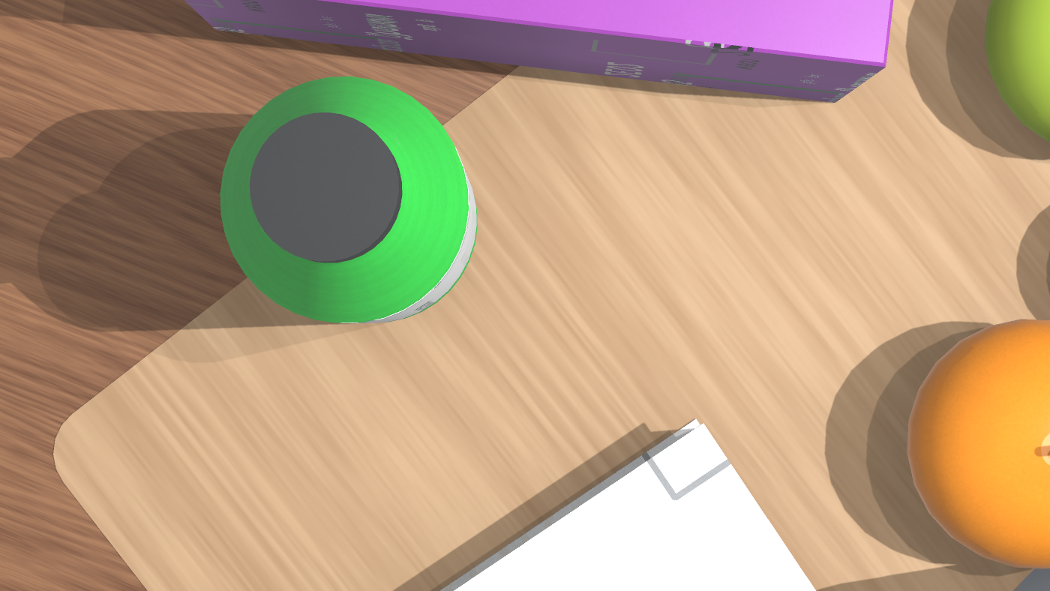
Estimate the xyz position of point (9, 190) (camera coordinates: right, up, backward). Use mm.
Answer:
(-139, 29, -630)

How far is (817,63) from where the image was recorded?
1.798 ft

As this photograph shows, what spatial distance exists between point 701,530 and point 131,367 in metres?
0.160

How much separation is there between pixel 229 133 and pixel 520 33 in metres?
0.109

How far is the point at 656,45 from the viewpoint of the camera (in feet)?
1.804

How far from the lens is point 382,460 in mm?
628

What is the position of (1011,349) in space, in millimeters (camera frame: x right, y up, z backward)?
(121, -13, -581)

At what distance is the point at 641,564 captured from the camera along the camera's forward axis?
60.1 centimetres

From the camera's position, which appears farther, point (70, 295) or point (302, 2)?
point (70, 295)

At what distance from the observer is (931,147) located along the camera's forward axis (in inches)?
24.77

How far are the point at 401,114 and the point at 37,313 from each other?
168 millimetres

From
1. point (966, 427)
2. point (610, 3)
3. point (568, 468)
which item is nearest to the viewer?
point (610, 3)

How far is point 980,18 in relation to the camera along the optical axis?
629 mm

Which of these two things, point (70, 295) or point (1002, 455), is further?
point (70, 295)

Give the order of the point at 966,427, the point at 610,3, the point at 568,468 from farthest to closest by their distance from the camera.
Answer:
the point at 568,468
the point at 966,427
the point at 610,3

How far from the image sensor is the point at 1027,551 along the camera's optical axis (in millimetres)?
581

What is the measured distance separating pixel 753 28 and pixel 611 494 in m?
0.132

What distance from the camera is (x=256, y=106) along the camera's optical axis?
630mm

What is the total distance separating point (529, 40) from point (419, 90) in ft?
0.219

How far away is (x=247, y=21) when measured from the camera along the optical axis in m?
0.600

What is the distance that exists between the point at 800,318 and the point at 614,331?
0.165 feet

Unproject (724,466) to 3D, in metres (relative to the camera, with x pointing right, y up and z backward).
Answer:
(0.051, -0.044, -0.601)
